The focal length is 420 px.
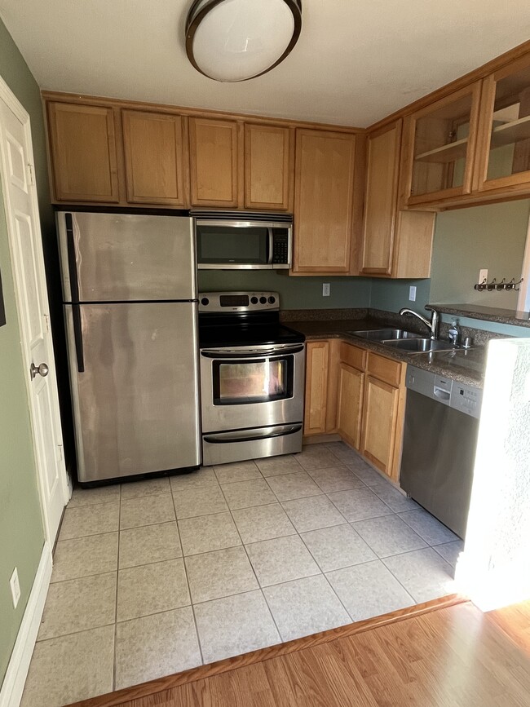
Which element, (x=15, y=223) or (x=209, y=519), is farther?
(x=209, y=519)

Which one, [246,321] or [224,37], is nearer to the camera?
[224,37]

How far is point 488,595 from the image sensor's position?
1.74m

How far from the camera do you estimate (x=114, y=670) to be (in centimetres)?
147

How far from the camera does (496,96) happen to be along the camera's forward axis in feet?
6.88

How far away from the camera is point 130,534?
2.21 metres

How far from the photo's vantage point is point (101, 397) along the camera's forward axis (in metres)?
2.51

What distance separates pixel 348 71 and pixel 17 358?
2.14 metres

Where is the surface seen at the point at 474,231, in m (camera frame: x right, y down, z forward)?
(1.48, -0.86, 2.96)

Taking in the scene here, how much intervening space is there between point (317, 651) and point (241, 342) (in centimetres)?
176

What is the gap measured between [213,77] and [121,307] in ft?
4.23

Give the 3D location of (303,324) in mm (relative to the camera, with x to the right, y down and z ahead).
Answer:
(316, -233, 3416)

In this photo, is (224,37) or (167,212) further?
(167,212)

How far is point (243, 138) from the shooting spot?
2.91 metres

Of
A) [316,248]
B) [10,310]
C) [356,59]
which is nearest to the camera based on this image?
[10,310]

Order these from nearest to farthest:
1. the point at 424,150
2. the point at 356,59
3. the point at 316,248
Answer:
the point at 356,59 < the point at 424,150 < the point at 316,248

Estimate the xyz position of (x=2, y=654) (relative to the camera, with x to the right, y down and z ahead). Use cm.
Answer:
(-79, 91, 126)

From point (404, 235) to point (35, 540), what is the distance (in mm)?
2760

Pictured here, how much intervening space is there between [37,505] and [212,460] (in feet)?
4.18

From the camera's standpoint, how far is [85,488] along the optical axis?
2637mm

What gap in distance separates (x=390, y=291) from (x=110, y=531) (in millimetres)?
2655

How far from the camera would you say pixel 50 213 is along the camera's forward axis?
2.64m

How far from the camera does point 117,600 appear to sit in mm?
1777
